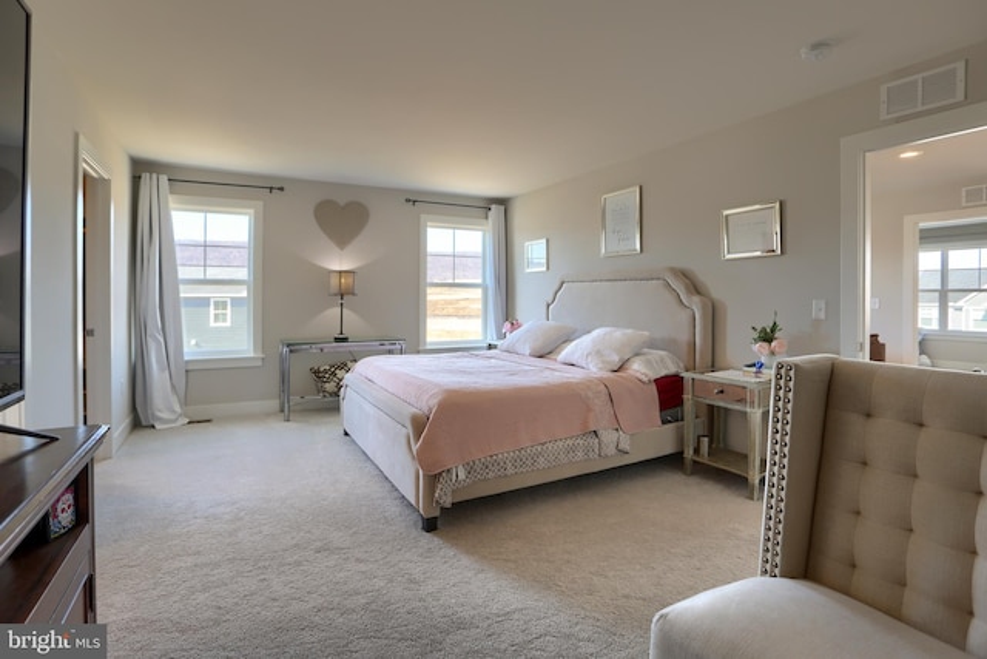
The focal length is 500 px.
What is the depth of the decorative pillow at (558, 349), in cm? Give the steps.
Endpoints: (547, 358), (572, 340)
Actual size ≈ 27.7 cm
Size in pixels = √((572 - 547)² + (358 - 340)²) = 31 px
Depth = focal length × actual size / size in pixels = 500 × 27.7 / 31 = 446.8 cm
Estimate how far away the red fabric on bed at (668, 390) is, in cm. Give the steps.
Endpoints: (668, 375), (668, 410)
Actual size ≈ 24.8 cm
Size in pixels = 410 - 375 = 35 px
Depth = focal length × actual size / size in pixels = 500 × 24.8 / 35 = 354.3 cm
